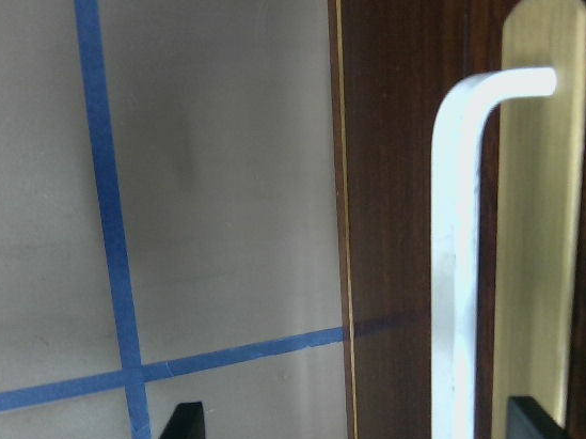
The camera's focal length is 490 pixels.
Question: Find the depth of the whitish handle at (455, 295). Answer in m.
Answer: I'd say 0.138 m.

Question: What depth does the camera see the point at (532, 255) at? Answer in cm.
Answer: I'd say 14.4 cm.

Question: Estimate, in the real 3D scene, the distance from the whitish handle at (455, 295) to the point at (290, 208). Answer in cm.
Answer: ~15.6 cm

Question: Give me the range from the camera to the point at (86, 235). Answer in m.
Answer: 0.250 m.

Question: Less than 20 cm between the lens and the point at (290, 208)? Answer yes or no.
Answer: no

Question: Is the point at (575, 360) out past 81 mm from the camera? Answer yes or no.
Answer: yes

